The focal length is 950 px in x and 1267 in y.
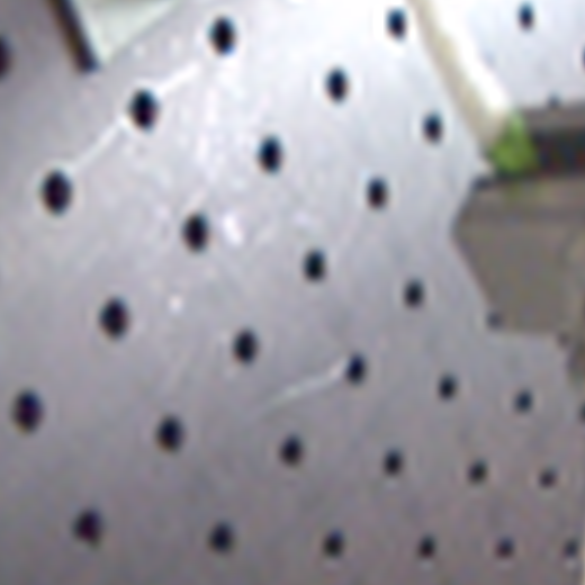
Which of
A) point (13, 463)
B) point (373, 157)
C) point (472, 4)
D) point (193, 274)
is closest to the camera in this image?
point (13, 463)

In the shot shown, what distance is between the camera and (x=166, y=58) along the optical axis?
0.682 ft

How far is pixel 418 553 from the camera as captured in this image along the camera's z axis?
0.264m

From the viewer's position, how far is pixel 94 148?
0.652ft

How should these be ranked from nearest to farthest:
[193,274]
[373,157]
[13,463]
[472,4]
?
[13,463], [193,274], [373,157], [472,4]

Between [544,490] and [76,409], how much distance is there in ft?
0.536

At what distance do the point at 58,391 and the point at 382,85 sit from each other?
10.5cm

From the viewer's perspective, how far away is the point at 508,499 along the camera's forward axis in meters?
0.287

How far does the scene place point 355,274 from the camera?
0.244 metres

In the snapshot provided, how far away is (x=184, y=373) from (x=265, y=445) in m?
0.027

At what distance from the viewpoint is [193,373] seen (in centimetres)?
21.7

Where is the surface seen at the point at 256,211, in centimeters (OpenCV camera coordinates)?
(-0.9, -1.4, 22.5)

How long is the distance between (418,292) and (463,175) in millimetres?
29

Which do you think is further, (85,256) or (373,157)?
(373,157)

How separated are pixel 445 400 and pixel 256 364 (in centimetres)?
6.8

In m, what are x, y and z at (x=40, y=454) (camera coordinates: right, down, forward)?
(-0.053, 0.026, 0.195)

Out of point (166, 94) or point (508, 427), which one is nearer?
point (166, 94)

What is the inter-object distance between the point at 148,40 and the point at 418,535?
0.424ft

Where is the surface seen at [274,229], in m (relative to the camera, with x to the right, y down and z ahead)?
(-0.004, -0.011, 0.228)

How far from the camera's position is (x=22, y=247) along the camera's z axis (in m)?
0.191

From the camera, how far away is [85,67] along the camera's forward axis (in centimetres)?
19.6

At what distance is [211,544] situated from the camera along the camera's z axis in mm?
231
